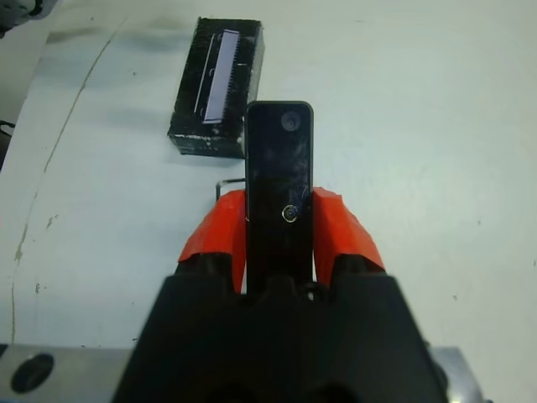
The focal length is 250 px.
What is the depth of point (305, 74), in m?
0.21
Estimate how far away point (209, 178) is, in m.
0.19
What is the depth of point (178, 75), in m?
0.22
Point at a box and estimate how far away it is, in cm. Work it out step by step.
Position in the image: (222, 67)
Edge pixels: (203, 155), (233, 19)
Size in pixels = √((233 − 203)² + (155 − 19)²) = 139 px
Actual size ≈ 11.2 cm
Depth = focal length × actual size / size in pixels = 250 × 11.2 / 139 = 20.1 cm
